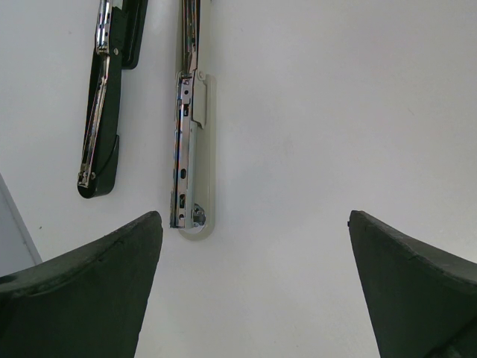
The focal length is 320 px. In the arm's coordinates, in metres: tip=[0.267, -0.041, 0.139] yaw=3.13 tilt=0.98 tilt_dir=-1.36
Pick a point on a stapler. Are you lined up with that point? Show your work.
Stapler: at (98, 174)
Where the gripper would land if it went straight down: (306, 210)
Gap right in the picture: about -0.197 m
Gap up in the picture: about 0.034 m
Picture right, in the arm's axes = (cos(yaw), sin(yaw)) = (cos(3.13), sin(3.13)) = (-1.000, 0.012)
Picture up, in the arm's axes = (-sin(yaw), cos(yaw)) = (-0.012, -1.000)
Move = gap right * picture right + gap up * picture up = -0.197 * (-1.000, 0.012) + 0.034 * (-0.012, -1.000) = (0.197, -0.036) m
Target = tip + move = (0.267, -0.041) + (0.197, -0.036) = (0.464, -0.077) m
Length of the move = sqrt(0.197^2 + (-0.036)^2) = 0.200 m
Lined up (within 0.02 m)? 0.200 >= 0.02, so no
